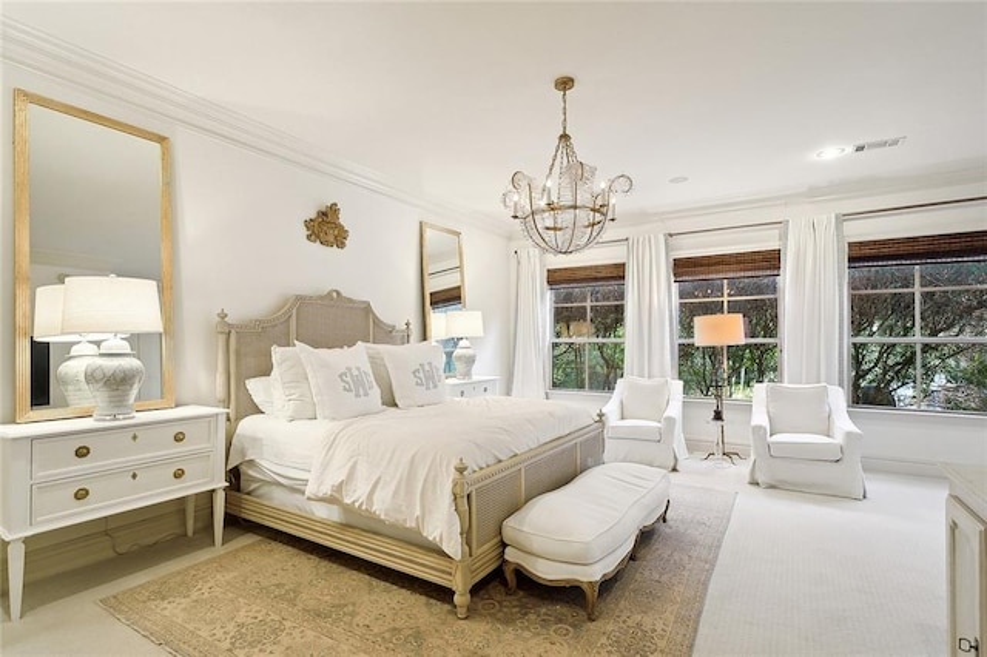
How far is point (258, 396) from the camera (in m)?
3.449
